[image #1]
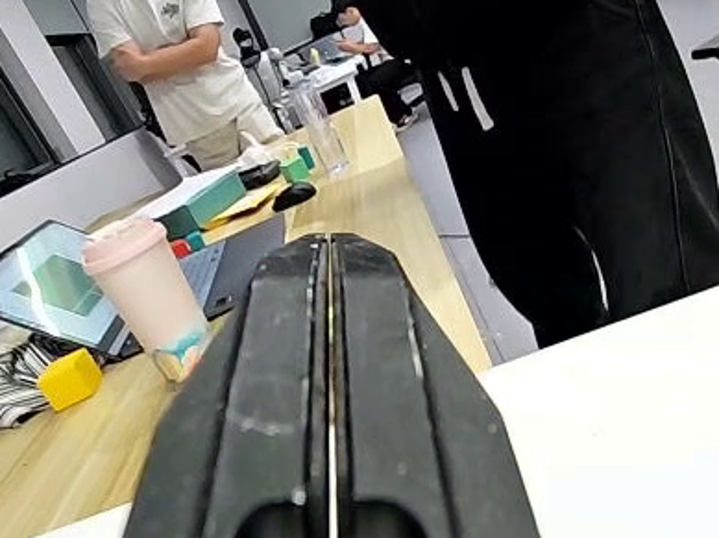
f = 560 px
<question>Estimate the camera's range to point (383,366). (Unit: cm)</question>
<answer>6.6 centimetres.</answer>
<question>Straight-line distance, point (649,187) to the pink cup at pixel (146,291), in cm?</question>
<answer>58.4 centimetres.</answer>
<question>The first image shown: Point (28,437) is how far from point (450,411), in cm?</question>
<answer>74.1 centimetres.</answer>
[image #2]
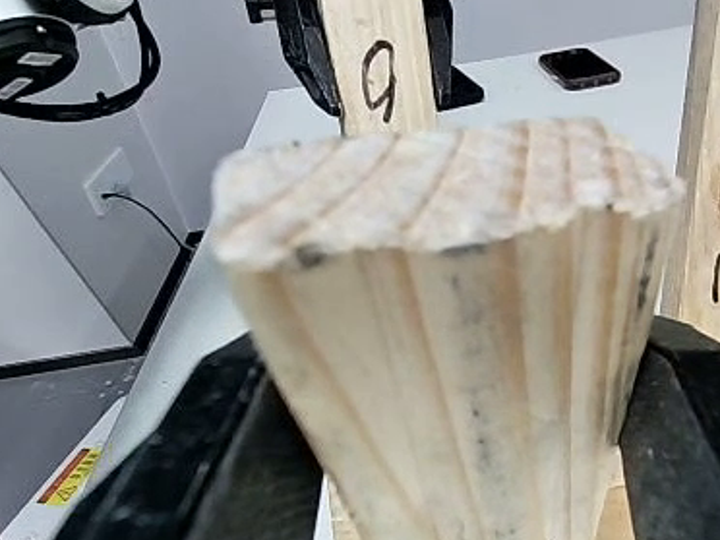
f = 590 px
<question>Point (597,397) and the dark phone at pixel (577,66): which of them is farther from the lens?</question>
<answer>The dark phone at pixel (577,66).</answer>
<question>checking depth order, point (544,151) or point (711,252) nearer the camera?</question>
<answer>Point (544,151).</answer>
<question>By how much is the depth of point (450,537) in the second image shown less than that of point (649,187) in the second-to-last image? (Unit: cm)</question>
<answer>60.5 centimetres.</answer>
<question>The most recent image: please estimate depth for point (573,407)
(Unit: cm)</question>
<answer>7.1 centimetres.</answer>
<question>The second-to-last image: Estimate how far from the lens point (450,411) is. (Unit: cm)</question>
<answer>6.3 centimetres.</answer>
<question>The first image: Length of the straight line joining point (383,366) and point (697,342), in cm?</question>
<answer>35.8 centimetres.</answer>
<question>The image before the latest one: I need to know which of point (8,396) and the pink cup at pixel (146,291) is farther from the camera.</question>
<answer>Point (8,396).</answer>
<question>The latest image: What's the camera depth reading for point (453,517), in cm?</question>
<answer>8.1 centimetres.</answer>
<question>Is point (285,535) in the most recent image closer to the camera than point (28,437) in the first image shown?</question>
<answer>Yes.</answer>
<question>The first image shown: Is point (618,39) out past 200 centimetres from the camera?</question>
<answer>No.</answer>
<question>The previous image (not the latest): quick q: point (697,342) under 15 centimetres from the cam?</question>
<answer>No.</answer>
